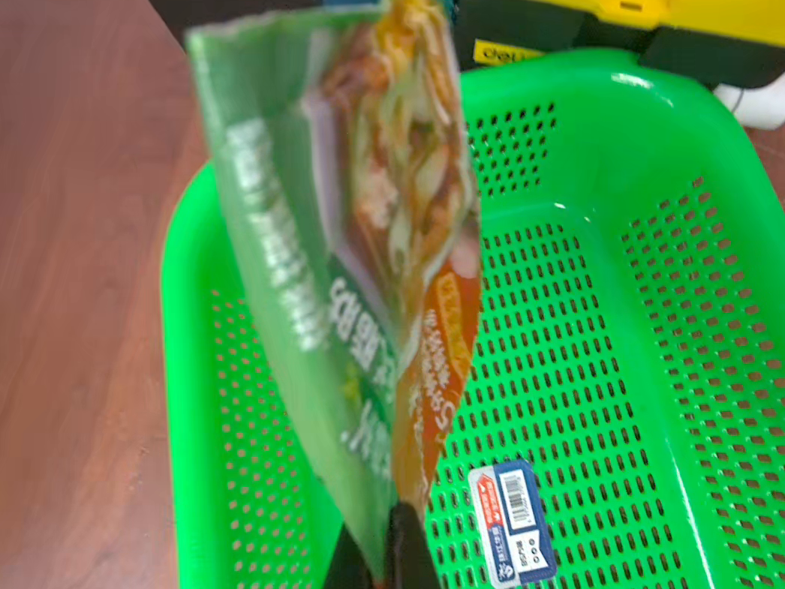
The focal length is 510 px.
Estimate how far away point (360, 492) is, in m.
0.07
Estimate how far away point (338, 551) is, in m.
0.07
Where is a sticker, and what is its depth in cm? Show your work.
Location: (514, 532)
Opposite edges: (478, 531), (544, 517)
Apparent size = sqrt((544 - 478)**2 + (531 - 517)**2) = 67 px
Actual size ~ 3.6 cm
Distance from the camera = focal length * actual size / apparent size = 510 * 3.6 / 67 = 27.4 cm
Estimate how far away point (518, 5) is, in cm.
21.2
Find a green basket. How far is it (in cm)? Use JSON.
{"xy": [754, 582], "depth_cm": 23.7}
